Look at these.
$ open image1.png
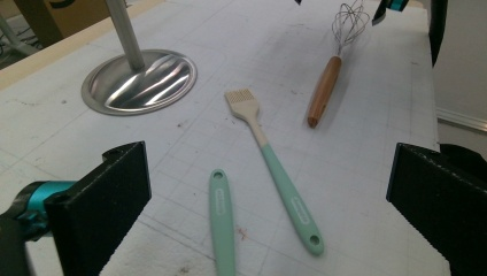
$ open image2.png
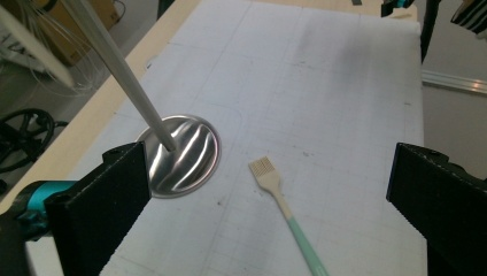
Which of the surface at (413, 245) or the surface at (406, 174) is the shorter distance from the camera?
surface at (406, 174)
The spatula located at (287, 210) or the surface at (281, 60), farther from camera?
surface at (281, 60)
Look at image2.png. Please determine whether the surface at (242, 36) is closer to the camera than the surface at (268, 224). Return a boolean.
False
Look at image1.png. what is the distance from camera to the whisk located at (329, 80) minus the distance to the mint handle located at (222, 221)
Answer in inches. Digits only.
4.0
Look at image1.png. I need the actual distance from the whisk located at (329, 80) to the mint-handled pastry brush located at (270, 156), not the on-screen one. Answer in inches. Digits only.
5.0
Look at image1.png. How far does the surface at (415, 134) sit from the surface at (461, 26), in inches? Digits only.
90.7
